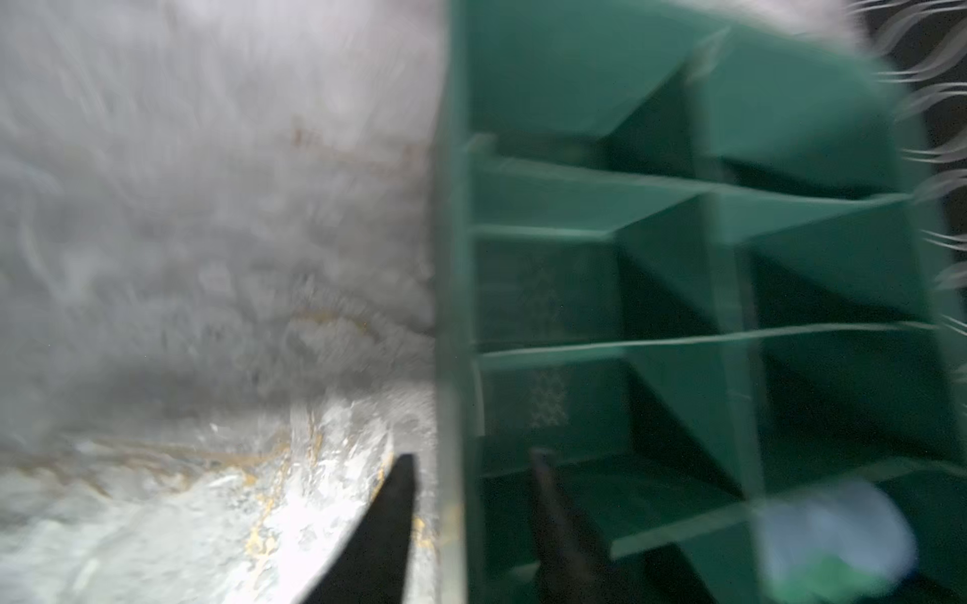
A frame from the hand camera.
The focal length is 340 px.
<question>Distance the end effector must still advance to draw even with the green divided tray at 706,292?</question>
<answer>0.066 m.</answer>
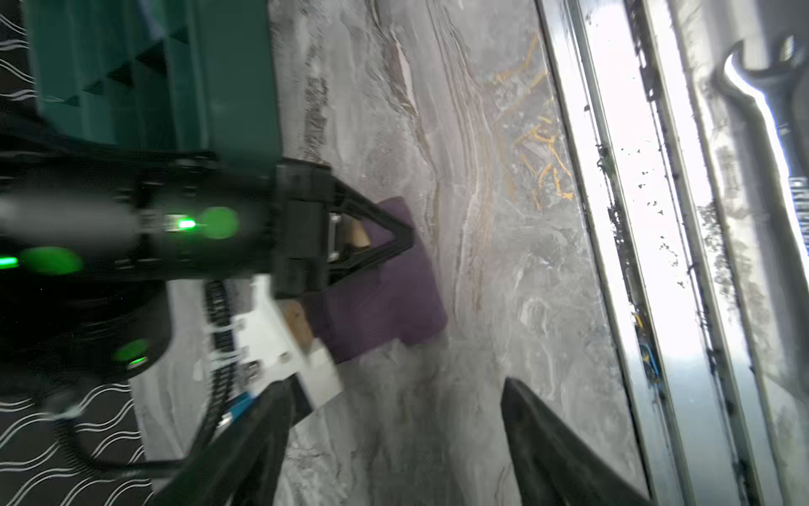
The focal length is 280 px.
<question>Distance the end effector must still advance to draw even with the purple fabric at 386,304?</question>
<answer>0.140 m.</answer>
